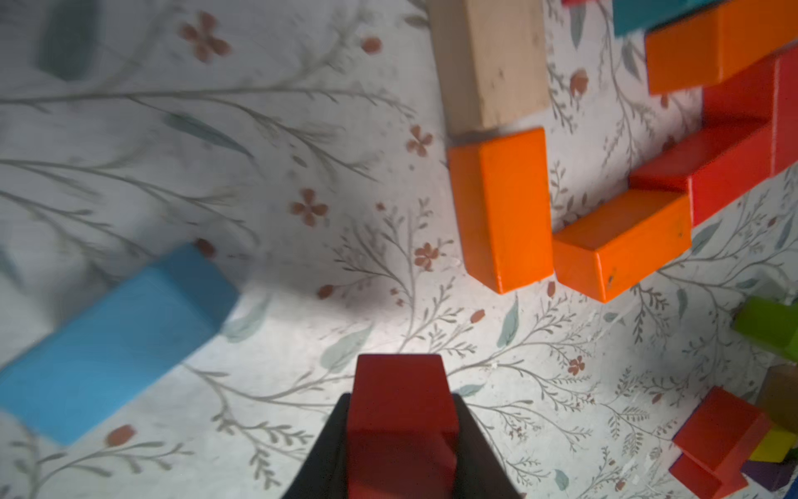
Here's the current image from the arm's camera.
range to the light-blue block at (120, 345) ... 8.3 centimetres.
the orange brick at (497, 170) maximum length ... 5.8 centimetres.
the orange brick at (497, 170) depth value ... 10.5 centimetres.
the red block at (403, 427) range from camera ... 7.1 centimetres.
